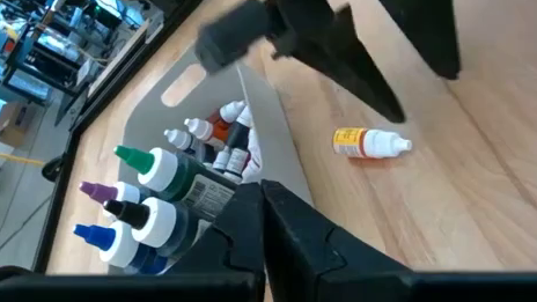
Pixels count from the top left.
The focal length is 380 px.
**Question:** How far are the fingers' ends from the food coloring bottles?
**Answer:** 14.2 cm.

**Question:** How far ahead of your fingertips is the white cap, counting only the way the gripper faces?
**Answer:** 11.3 cm.

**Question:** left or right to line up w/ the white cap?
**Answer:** Right.

